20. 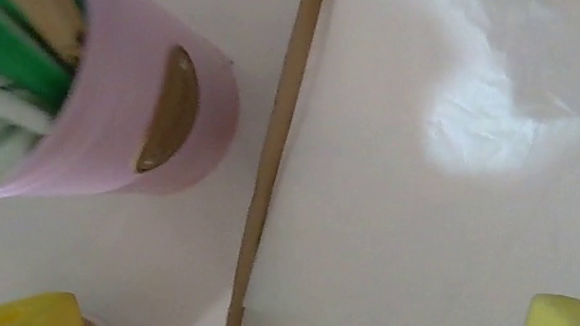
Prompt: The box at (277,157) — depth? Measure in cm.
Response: 25.8

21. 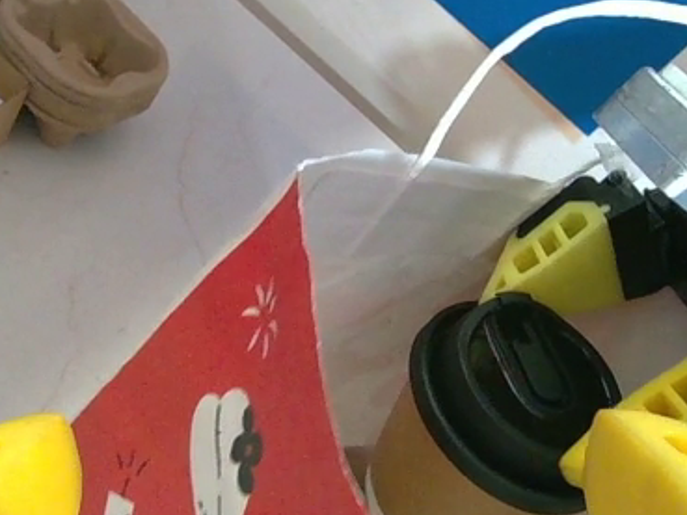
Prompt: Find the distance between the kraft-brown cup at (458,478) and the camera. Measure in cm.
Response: 26.0

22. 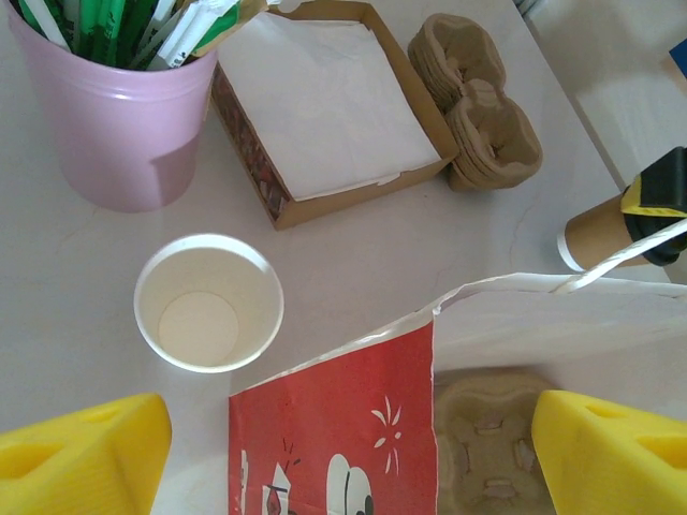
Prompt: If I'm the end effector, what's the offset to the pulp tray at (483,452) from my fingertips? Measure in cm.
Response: right 10.4, then down 20.2, then forward 15.6

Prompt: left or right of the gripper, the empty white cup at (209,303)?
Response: left

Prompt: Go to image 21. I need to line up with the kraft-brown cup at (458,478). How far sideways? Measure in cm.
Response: right 4.7

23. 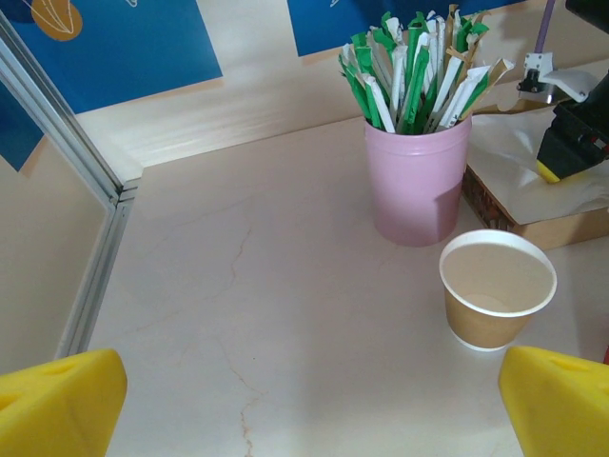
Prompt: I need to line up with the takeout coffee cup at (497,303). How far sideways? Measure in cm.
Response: right 19.3

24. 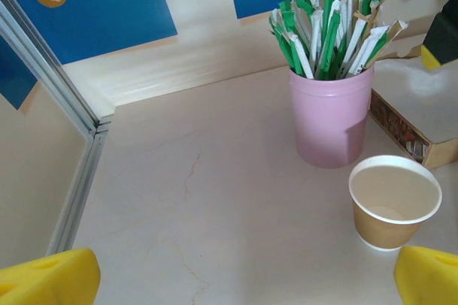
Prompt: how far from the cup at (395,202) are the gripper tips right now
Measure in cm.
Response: 34.1

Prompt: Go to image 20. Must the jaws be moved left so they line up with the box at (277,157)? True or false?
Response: True

